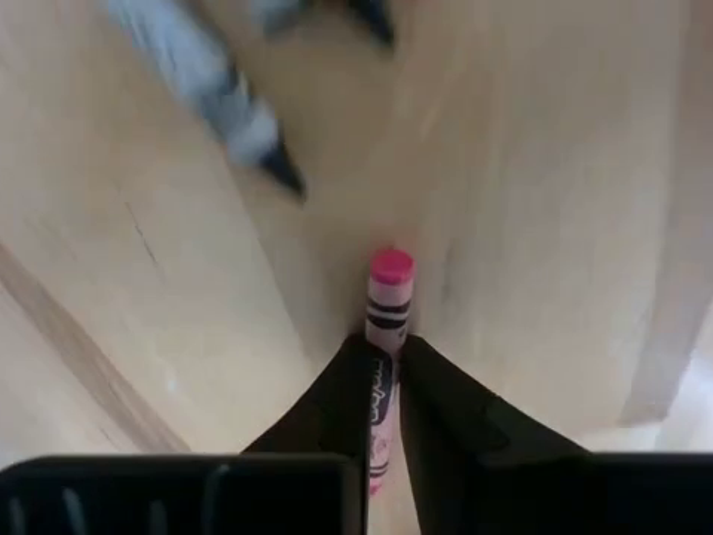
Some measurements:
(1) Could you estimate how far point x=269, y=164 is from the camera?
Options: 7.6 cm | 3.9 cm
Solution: 7.6 cm
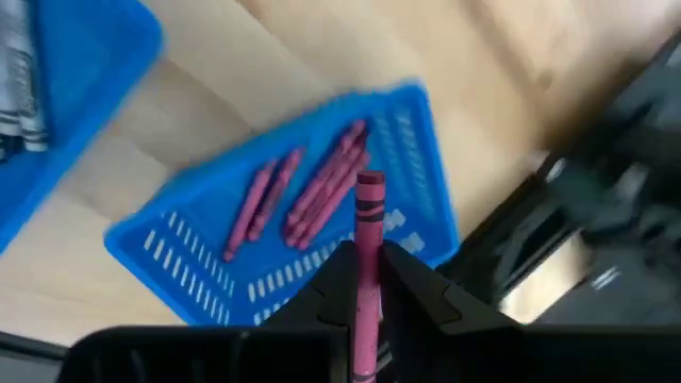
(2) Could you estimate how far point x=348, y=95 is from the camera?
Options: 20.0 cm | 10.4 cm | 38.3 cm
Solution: 20.0 cm
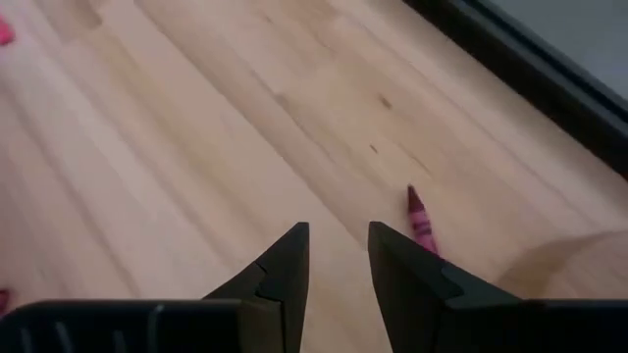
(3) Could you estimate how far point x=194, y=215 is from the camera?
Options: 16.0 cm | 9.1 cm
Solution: 16.0 cm
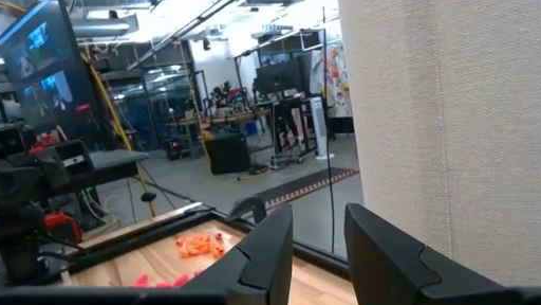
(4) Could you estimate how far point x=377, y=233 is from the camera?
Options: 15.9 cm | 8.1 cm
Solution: 8.1 cm
